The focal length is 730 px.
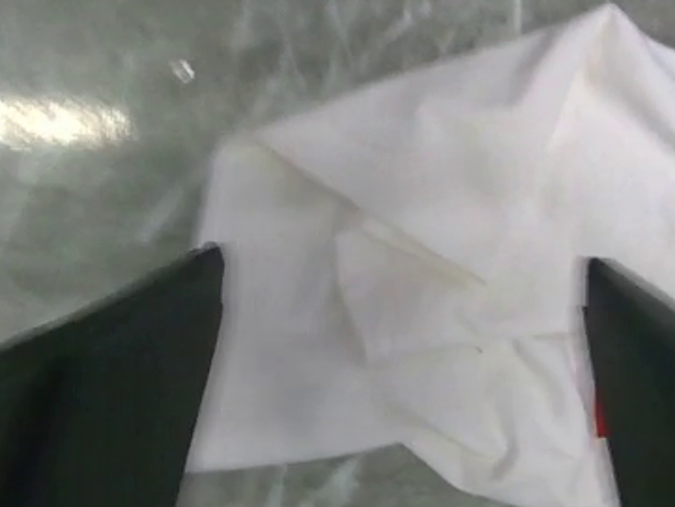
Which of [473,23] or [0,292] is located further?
[473,23]

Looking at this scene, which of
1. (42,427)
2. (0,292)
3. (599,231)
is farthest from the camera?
(599,231)

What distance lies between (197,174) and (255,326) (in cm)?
6.4

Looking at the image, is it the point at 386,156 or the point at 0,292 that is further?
the point at 386,156

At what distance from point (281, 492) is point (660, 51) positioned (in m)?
0.260

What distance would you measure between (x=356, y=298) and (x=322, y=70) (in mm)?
95

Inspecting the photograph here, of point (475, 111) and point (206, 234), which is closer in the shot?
point (206, 234)

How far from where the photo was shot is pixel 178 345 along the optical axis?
13.5 cm

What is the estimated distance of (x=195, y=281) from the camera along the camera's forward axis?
5.63 inches

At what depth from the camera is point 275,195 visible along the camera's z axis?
11.72 inches

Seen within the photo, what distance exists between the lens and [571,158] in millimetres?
325

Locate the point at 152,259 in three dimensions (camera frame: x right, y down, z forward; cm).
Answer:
(-6.9, 0.1, 28.9)

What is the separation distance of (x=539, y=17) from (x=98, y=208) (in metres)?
0.205

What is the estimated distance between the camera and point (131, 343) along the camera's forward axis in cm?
11.5

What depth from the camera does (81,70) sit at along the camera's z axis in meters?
0.274

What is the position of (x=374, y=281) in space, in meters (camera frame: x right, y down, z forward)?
(0.016, 0.011, 0.313)

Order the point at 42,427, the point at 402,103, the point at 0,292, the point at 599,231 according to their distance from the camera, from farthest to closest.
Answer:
the point at 599,231
the point at 402,103
the point at 0,292
the point at 42,427

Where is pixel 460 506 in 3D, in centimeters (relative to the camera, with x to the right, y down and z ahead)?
(5.6, 11.3, 33.6)

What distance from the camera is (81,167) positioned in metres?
0.278

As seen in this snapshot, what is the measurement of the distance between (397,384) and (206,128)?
0.134m

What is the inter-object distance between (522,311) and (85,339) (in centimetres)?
25.9

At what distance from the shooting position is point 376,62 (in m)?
0.302

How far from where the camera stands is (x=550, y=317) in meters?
0.337
